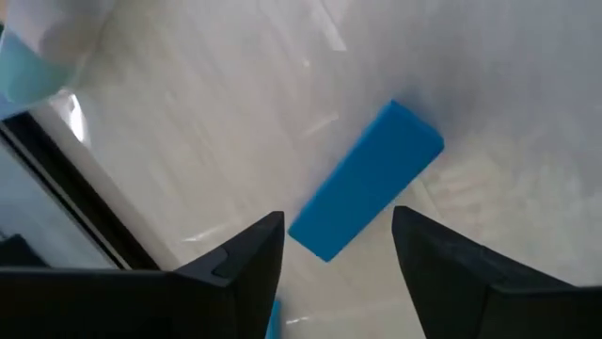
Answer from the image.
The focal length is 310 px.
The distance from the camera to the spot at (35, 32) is 12.6 cm.
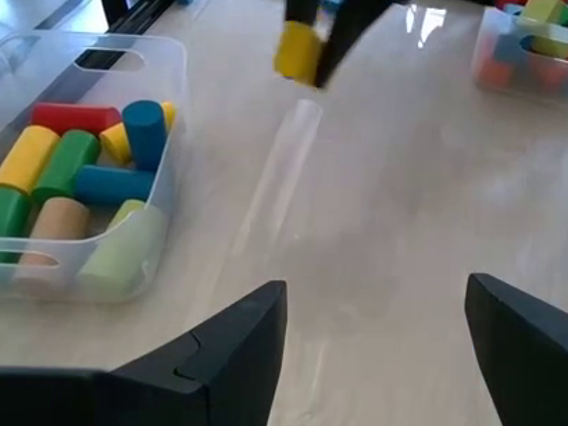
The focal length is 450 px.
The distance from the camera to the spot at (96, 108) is 37.9 cm.
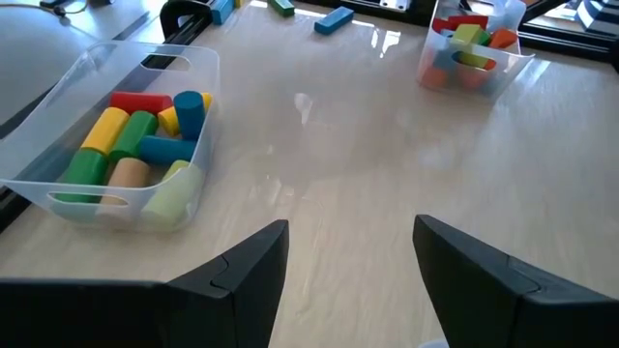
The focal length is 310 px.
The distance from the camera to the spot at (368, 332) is 25.5 cm.
